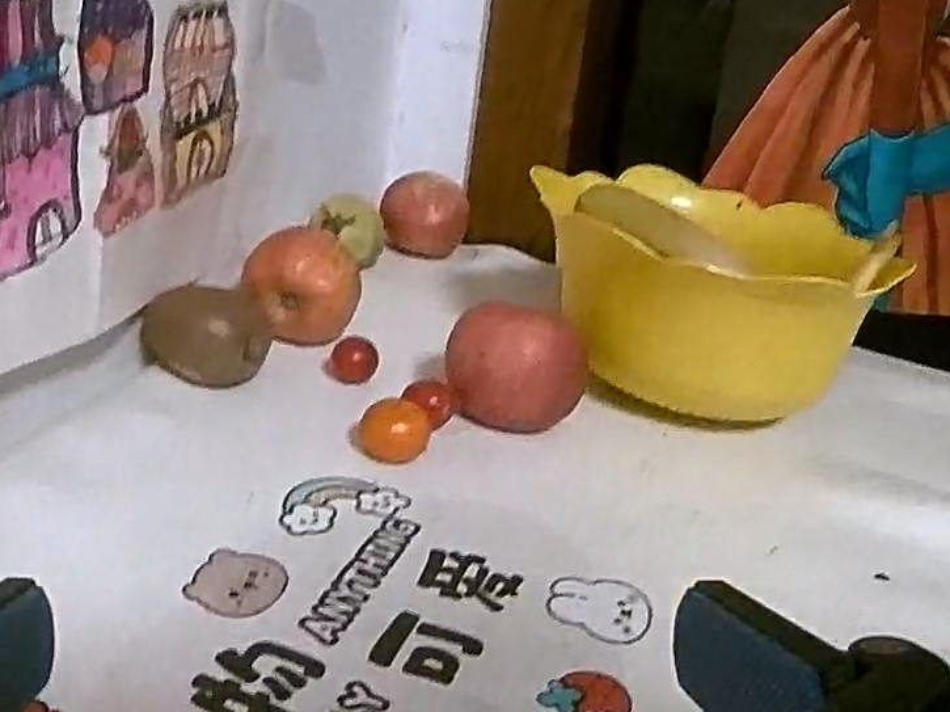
If a pointer landed on the small orange fruit @ <393, 426> when it was meant for the brown kiwi, which direction would correct it, right or left? -> left
Is this statement true or false: the small orange fruit @ <393, 426> is not to the right of the brown kiwi? -> false
If the robot turned its wrist camera as little as possible so that the yellow scalloped bowl @ <713, 324> just slipped out of view, would it turn left or right? -> left
